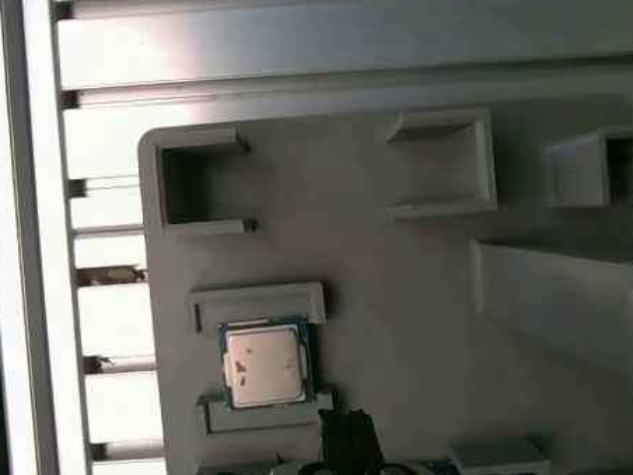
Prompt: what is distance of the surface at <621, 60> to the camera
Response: 9.8 in.

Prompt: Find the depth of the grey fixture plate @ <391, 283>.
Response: 9.6 in.

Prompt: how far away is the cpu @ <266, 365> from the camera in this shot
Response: 9.1 in.

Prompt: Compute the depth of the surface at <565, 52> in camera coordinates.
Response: 9.8 in.

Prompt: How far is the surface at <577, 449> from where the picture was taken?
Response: 9.9 in.

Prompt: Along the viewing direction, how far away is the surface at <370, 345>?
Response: 9.7 in.

